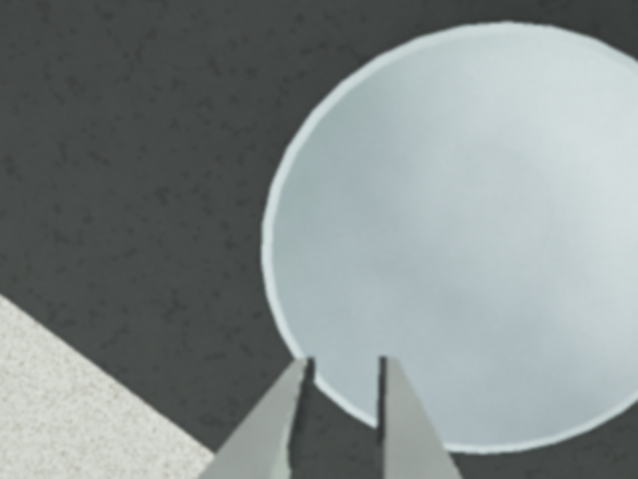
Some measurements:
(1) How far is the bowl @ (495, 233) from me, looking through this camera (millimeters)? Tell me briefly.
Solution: The estimated depth of the bowl @ (495, 233) from the camera is 242 millimeters.
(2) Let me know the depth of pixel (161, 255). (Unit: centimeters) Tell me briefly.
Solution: The depth of pixel (161, 255) is 26.7 centimeters.
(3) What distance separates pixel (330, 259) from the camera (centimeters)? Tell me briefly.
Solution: The distance between the lens and pixel (330, 259) is 24.1 centimeters.
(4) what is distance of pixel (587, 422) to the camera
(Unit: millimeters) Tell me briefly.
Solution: Pixel (587, 422) lies at roughly 223 millimeters from the camera.
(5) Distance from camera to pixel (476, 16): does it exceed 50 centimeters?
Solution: No.
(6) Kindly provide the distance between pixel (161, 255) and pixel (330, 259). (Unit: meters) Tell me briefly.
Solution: The vector from pixel (161, 255) to pixel (330, 259) has a length of 0.075 meters.
